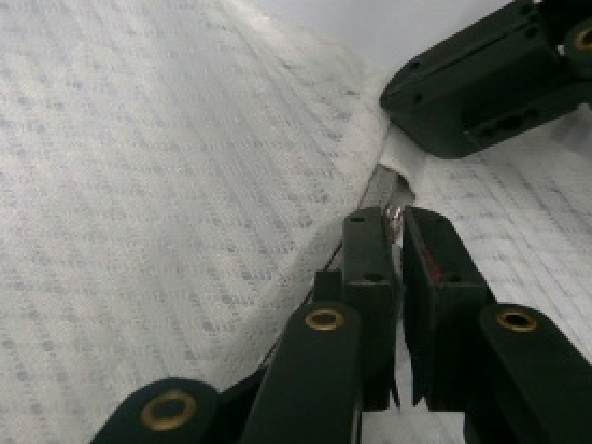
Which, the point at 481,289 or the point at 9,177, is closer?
the point at 481,289

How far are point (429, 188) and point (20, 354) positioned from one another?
0.104 meters

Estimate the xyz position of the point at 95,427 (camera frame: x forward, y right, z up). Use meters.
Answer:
(0.104, -0.042, -0.044)

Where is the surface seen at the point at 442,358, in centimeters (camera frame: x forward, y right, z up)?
(6.9, 2.2, -2.1)

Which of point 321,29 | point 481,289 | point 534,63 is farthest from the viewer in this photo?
point 321,29

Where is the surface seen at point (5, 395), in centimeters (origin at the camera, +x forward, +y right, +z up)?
(10.4, -6.0, -3.6)

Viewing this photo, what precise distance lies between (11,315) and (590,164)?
0.146 m

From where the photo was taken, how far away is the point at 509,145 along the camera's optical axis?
12.3 centimetres

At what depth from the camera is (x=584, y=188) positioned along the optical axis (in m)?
0.117

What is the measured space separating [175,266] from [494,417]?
7.9 cm

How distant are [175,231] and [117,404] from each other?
40 millimetres

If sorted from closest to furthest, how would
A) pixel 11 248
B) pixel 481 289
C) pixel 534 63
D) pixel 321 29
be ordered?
1. pixel 481 289
2. pixel 534 63
3. pixel 11 248
4. pixel 321 29

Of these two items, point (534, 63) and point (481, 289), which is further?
point (534, 63)

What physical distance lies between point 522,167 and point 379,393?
81 mm

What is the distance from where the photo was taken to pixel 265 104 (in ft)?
0.417

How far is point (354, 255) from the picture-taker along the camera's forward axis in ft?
0.264

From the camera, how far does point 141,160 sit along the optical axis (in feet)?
0.402

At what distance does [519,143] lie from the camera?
12.2 cm

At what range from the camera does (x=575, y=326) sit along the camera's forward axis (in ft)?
0.371

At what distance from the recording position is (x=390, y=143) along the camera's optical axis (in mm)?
123

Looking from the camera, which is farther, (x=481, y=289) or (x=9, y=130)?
(x=9, y=130)

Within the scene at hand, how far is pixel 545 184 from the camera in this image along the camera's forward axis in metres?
0.120

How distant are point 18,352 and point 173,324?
0.105ft
